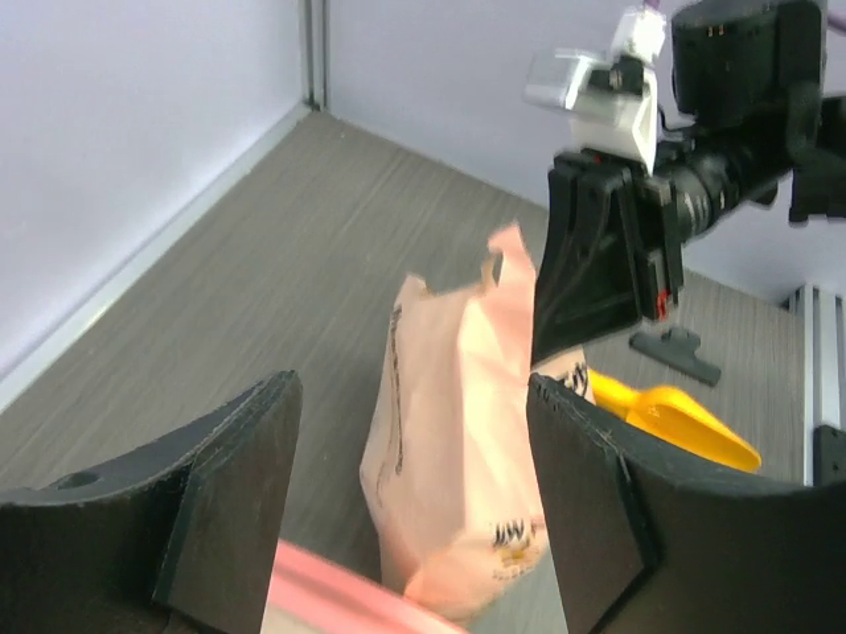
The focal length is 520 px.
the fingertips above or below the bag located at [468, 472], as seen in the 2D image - Above
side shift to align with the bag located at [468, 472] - Right: 2.5 cm
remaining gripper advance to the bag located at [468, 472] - 2.0 cm
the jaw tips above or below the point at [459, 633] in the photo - Above
